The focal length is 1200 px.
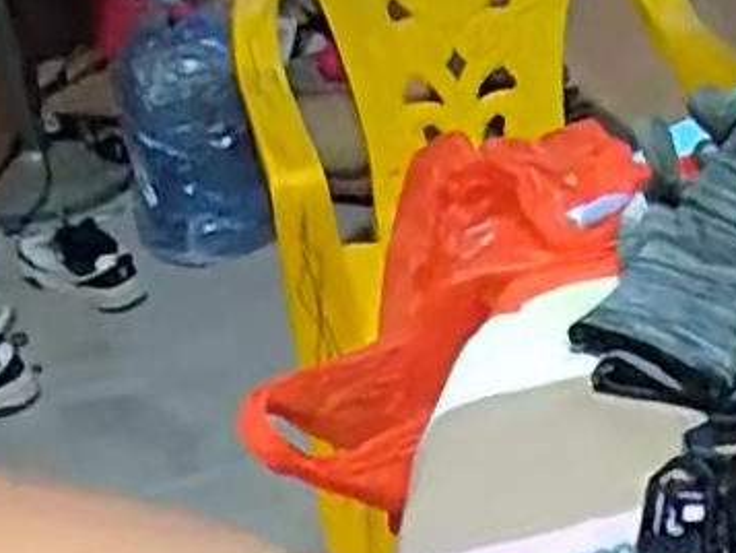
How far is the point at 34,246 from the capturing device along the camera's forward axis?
2525 millimetres

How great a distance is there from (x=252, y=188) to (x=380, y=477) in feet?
6.601

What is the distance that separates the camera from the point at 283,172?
1.172 meters

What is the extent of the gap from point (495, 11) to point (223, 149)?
0.973 metres

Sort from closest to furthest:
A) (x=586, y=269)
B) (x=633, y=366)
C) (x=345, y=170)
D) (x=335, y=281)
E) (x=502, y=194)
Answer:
1. (x=633, y=366)
2. (x=586, y=269)
3. (x=502, y=194)
4. (x=335, y=281)
5. (x=345, y=170)

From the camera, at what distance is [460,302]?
521 mm

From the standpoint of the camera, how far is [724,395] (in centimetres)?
39.2

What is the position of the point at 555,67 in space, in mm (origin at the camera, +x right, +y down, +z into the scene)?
(260, -290, 1657)

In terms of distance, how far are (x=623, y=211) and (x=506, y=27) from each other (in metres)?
1.145

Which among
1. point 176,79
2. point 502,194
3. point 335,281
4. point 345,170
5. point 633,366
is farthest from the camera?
point 345,170

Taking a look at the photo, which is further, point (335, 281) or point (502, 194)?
point (335, 281)

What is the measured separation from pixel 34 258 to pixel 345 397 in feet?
6.824

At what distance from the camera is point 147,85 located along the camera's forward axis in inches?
91.44

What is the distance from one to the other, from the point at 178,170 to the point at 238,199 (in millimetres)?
187

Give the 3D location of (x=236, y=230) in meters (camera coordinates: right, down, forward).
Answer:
(-0.259, -0.092, 2.429)

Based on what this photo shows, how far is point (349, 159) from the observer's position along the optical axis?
2.517 metres

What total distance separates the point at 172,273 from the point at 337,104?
0.487 meters

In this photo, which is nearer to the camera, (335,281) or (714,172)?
(714,172)

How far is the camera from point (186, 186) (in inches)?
97.21

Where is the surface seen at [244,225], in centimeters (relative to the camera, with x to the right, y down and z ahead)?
(-24.3, -10.0, 243.1)

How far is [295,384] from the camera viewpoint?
0.472 metres

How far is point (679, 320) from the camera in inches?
16.69

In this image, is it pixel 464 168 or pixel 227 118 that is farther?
pixel 227 118
